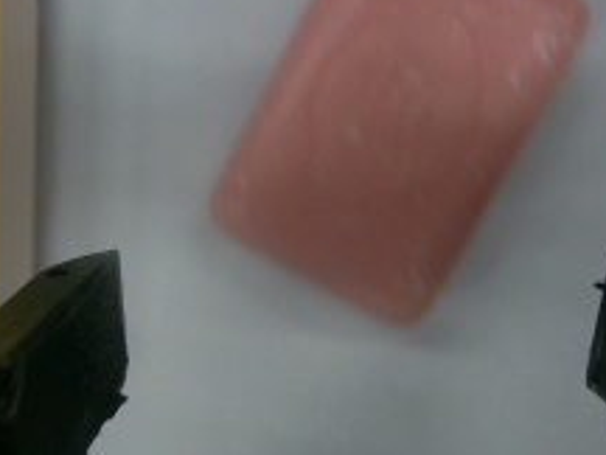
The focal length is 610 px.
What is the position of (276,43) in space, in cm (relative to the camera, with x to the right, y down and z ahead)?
(-0.7, -4.5, 15.2)

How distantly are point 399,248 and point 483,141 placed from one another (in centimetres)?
2.7

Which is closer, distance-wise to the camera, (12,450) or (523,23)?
(12,450)

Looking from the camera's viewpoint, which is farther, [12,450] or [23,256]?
[23,256]

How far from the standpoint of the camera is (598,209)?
150 mm

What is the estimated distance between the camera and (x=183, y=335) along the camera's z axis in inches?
6.21

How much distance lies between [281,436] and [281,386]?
0.045 feet

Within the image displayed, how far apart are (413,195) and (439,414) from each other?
0.213 ft

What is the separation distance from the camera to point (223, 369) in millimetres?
158

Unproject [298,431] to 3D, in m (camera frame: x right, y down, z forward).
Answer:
(-0.001, 0.054, 0.158)

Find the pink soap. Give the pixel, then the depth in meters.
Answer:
(402, 113), 0.122 meters

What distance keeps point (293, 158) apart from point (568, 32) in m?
0.058

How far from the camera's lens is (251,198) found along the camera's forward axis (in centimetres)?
12.6

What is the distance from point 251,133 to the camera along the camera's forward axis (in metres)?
0.127

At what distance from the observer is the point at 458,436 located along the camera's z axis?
0.511 ft

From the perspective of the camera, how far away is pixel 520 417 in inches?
6.09

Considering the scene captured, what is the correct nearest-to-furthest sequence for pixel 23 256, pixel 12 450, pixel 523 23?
pixel 12 450, pixel 523 23, pixel 23 256

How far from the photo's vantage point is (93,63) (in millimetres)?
154
